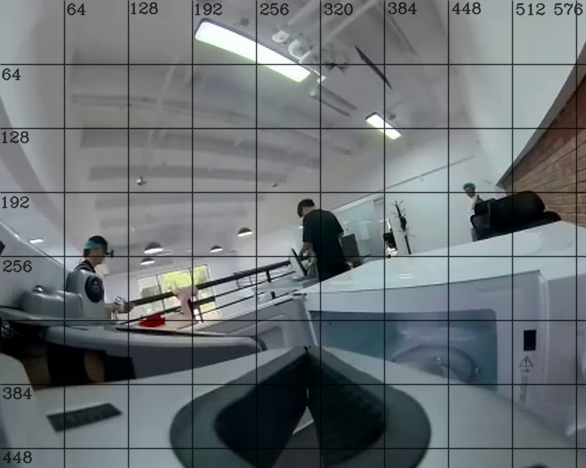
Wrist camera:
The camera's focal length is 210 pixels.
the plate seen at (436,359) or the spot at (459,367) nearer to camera the spot at (459,367)
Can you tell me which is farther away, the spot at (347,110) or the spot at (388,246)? the spot at (388,246)
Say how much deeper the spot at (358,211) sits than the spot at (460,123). 1.72 m
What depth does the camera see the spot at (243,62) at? 2.14 m
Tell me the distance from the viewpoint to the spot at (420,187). 3.93 m
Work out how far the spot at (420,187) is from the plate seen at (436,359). 4.48 m
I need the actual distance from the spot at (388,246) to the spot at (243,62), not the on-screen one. 4.22 m
